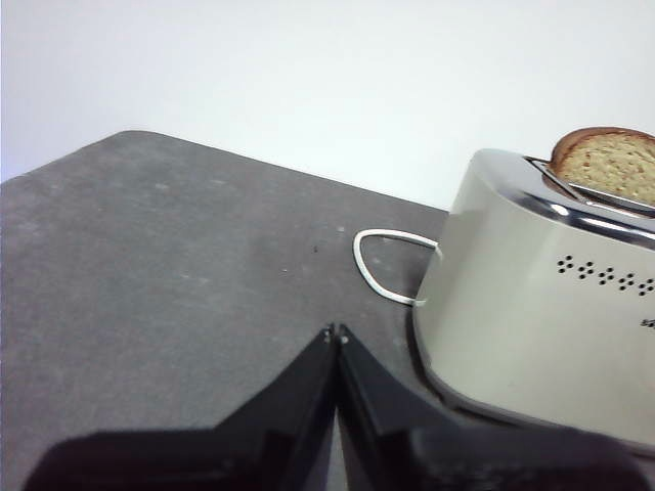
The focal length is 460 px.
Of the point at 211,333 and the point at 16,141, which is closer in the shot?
the point at 211,333

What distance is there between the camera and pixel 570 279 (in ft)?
0.972

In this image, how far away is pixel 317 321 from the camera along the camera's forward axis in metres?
0.422

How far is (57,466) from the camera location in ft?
0.173

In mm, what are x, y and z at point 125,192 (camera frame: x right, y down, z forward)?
(-248, -63, 553)

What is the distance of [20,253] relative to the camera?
1.319 feet

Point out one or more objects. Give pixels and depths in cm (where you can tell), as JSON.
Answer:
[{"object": "toaster", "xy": [542, 308], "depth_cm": 30.7}, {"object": "white power cord", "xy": [367, 275]}]

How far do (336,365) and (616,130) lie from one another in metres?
0.350

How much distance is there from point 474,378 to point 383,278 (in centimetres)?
20.1

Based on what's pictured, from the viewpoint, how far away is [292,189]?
0.704 metres

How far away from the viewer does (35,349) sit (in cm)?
31.4

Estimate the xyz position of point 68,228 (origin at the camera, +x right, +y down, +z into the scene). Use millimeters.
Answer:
(-260, -17, 454)

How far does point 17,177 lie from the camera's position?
1.705 feet

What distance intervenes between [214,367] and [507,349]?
209mm

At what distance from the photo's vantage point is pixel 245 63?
28.64 inches

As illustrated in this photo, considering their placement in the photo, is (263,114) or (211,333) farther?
(263,114)

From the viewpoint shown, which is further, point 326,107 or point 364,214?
point 326,107

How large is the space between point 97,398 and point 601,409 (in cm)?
34.3
